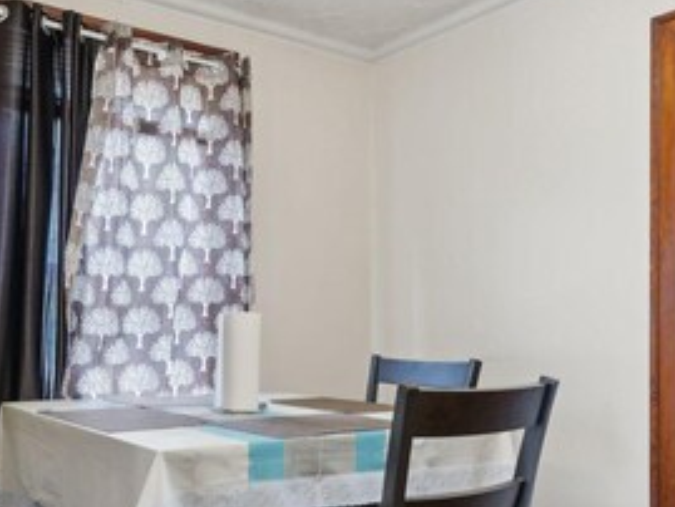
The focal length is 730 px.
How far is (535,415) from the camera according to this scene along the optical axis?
1.51 m

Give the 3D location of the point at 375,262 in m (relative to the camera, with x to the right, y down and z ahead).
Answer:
(0.14, 0.05, 3.40)

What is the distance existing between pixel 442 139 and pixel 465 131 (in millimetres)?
112

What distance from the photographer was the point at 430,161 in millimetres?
3237

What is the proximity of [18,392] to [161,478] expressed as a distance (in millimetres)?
1036

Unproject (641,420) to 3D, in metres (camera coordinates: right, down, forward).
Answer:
(0.93, 0.54, 2.48)

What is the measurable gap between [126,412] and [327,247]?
1.54 metres

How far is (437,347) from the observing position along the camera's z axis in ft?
10.2

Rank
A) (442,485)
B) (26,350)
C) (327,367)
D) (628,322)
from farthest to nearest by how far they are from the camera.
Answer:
(327,367)
(628,322)
(26,350)
(442,485)

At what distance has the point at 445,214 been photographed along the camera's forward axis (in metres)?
3.15

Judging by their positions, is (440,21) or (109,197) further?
(440,21)

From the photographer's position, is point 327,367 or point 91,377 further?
point 327,367

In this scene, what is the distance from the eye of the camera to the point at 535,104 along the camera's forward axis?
289 centimetres

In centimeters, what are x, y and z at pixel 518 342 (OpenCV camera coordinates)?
(64, 34, 285)

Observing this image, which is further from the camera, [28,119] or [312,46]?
[312,46]

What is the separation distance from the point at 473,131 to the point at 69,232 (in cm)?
163

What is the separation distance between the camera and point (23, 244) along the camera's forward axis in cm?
218

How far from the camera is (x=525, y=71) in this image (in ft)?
9.62

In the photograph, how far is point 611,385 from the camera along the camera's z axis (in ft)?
8.44

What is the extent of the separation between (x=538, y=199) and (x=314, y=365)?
1.07 meters

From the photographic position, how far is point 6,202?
2.15 metres

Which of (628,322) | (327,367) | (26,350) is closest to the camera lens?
(26,350)

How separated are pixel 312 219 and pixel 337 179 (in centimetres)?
24
